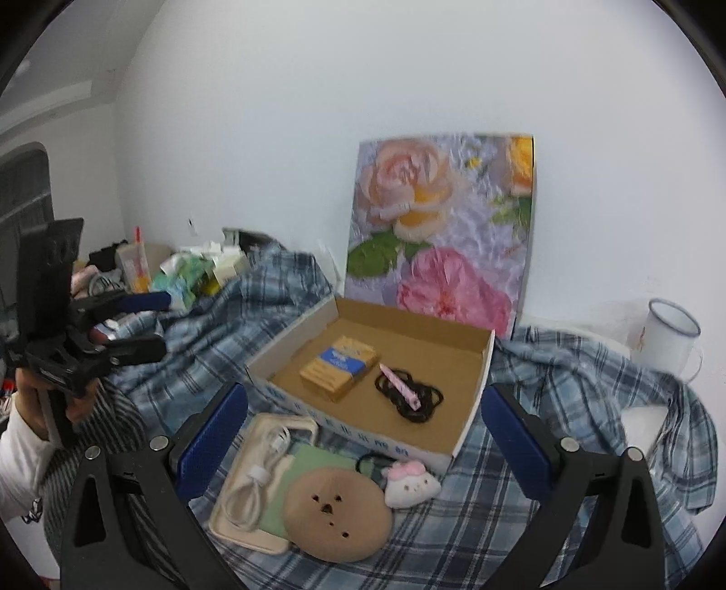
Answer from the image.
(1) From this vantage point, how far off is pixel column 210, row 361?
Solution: Around 35.2 cm.
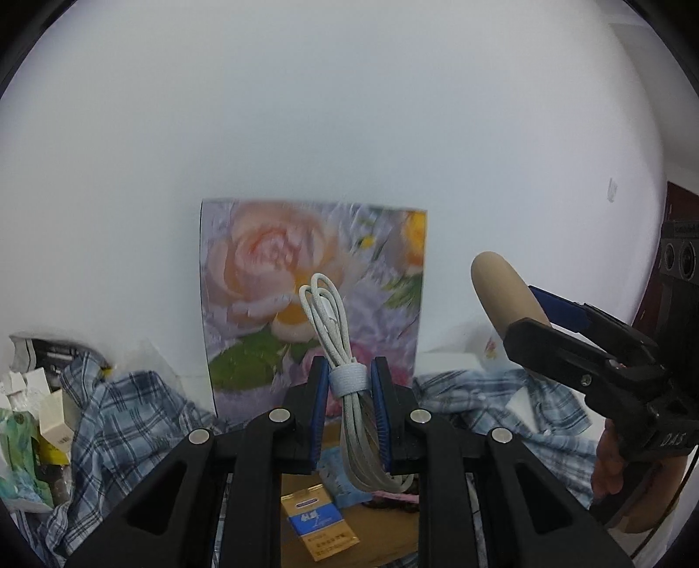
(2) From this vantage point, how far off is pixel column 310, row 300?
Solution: Around 13.5 cm.
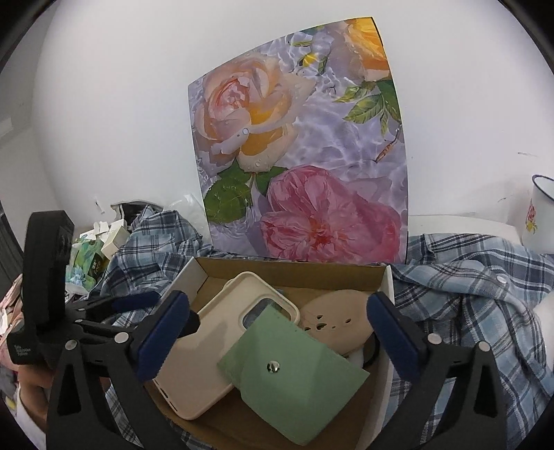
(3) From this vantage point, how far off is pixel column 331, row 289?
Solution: Around 21.4 cm.
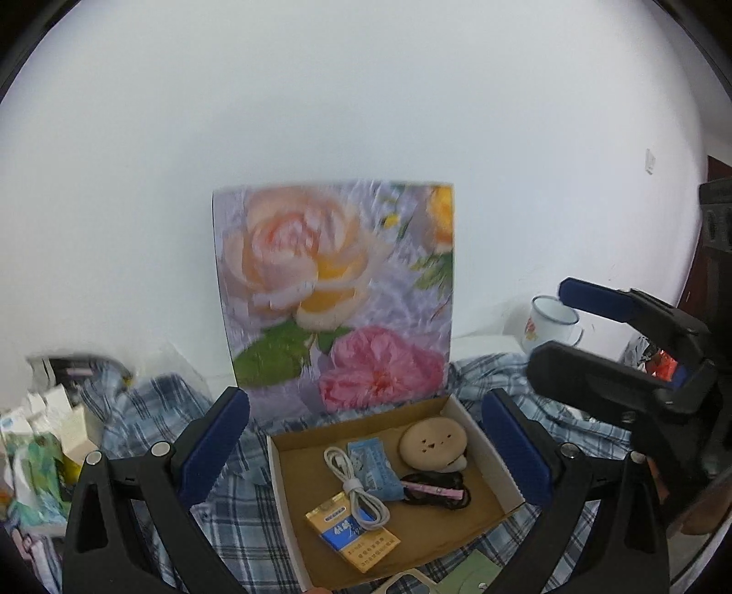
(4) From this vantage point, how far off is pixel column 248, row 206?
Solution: Around 28.4 cm.
